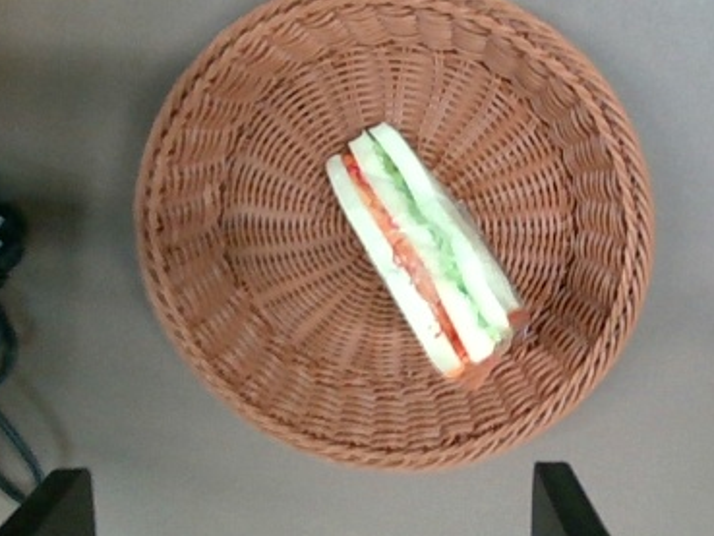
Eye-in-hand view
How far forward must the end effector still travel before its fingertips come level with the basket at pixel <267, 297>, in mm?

~315 millimetres

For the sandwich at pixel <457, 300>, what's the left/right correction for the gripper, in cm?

right: 3.5 centimetres

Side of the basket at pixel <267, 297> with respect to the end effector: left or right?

left

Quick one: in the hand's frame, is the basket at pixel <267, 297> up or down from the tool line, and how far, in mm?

down: 47 millimetres

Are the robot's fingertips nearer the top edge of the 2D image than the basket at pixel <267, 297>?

no

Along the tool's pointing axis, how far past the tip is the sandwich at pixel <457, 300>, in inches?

~8.0 inches

